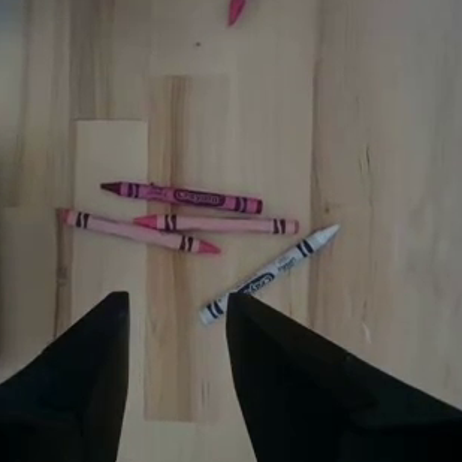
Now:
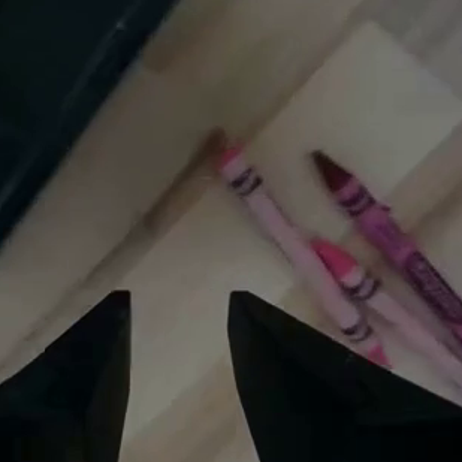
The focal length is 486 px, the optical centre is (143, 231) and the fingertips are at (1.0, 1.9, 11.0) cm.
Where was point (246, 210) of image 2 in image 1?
[94, 231]
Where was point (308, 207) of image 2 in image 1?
[118, 209]
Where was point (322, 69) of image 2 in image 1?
[76, 152]
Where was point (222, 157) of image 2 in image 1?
[64, 218]
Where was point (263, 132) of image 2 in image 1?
[75, 194]
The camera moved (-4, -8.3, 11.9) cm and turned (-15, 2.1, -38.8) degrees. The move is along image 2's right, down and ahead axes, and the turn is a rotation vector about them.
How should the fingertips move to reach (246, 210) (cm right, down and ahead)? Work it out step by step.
Match in image 1: (94, 231)
Lens distortion: small
Without the rotation = (94, 231) rotated by (15, -2.1, 38.8) degrees = (129, 72)
Shift in y = 72 − 210 = -138 px
Pixels from centre = 72 − 231 = -159 px
Depth = (focal length × move down − pixels from centre × move ahead) / shift = (486 × (-8.3) − (-159) × 11.9) / (-138) = (-4033.8 − (-1892.1)) / (-138) = -2141.7 / (-138) = 15.5 cm
Right of the camera = (x − centre x) × depth / focal length = (246 − 143) × 15.5 / 486 = 3.3 cm
Down from the camera = (y − centre y) × depth / focal length = (210 − 231) × 15.5 / 486 = -0.7 cm
From the fingertips = (right, down, depth) − fingertips = (3.3, -0.7, 15.5) − (1.0, 1.9, 11.0) = (2.3, -2.6, 4.5) cm
Would the fingertips close on that exact spot? no
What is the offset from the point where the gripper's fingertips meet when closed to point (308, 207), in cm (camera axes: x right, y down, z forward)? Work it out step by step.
Match in image 1: (118, 209)
Lens distortion: small
Without the rotation = (118, 209) rotated by (15, -2.1, 38.8) degrees = (163, 69)
Shift in x = 163 − 308 = -145 px
Pixels from centre = 163 − 143 = 20 px
Depth = (focal length × move right − pixels from centre × move ahead) / shift = (486 × (-4) − 20 × 11.9) / (-145) = (-1944 − 238) / (-145) = -2182 / (-145) = 15.0 cm
Right of the camera = (x − centre x) × depth / focal length = (308 − 143) × 15.0 / 486 = 5.1 cm
Down from the camera = (y − centre y) × depth / focal length = (207 − 231) × 15.0 / 486 = -0.7 cm
From the fingertips = (right, down, depth) − fingertips = (5.1, -0.7, 15.0) − (1.0, 1.9, 11.0) = (4.1, -2.6, 4.0) cm
Would the fingertips close on that exact spot? no
